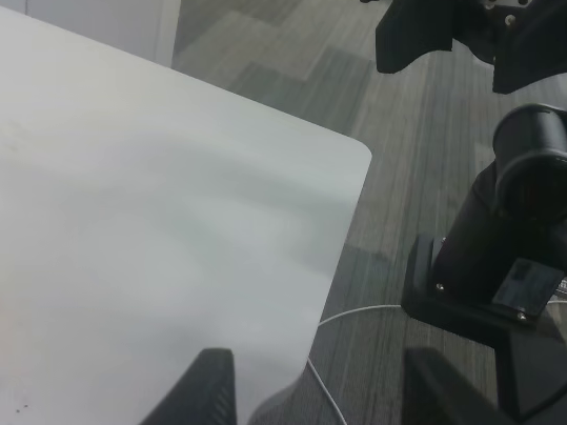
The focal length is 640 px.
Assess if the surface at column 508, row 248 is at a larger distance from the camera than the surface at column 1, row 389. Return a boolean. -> True
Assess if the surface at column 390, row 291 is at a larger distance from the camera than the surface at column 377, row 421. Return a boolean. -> True
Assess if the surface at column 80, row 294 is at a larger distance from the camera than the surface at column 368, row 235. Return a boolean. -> False
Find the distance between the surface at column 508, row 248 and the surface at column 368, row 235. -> 1.16 metres.
